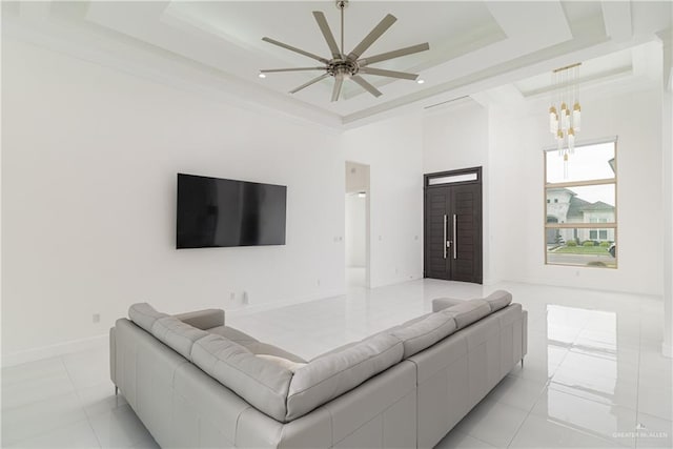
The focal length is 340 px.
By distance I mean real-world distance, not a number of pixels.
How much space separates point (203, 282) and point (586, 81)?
7719 mm

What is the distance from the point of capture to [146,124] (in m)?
4.02

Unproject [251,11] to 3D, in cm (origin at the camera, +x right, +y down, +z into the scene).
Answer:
(-84, -211, 333)

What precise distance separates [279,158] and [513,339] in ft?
13.5

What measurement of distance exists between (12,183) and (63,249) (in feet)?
2.45

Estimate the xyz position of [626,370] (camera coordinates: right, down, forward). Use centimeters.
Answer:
(262, 132, 304)

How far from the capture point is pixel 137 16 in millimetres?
3088

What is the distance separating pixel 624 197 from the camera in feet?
21.3

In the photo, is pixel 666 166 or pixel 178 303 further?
pixel 178 303

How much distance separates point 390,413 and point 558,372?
2348 mm

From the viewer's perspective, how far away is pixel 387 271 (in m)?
7.49

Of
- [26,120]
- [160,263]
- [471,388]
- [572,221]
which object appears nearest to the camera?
[471,388]

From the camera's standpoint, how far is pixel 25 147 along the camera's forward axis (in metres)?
3.24

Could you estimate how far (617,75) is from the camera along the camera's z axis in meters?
6.14

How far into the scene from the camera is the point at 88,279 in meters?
3.60

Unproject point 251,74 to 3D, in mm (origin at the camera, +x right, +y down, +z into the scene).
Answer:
(-1071, -1902, 4250)

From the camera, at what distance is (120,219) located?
12.5 feet

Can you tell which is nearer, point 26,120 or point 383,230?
point 26,120

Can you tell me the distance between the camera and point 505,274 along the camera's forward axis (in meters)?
8.00

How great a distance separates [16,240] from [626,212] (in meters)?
9.22

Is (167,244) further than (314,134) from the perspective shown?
No

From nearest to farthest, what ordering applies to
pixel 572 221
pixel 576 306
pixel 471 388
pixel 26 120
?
1. pixel 471 388
2. pixel 26 120
3. pixel 576 306
4. pixel 572 221

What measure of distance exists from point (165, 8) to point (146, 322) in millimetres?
2741
